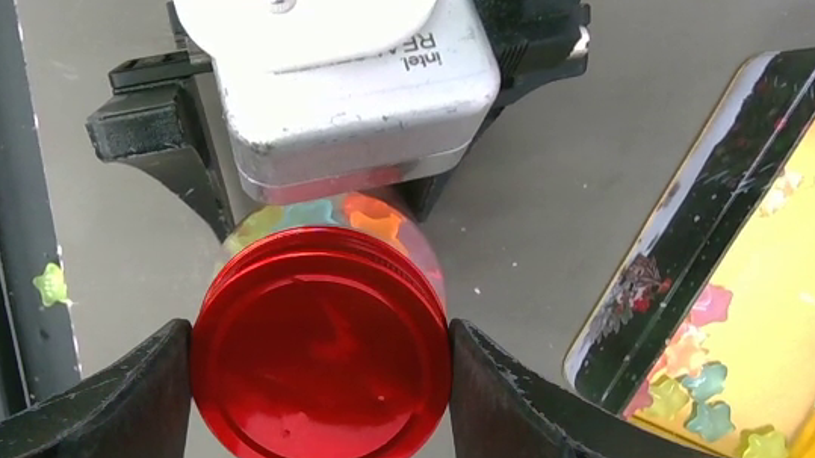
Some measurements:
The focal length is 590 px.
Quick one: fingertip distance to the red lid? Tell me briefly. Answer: It's 1.0 centimetres.
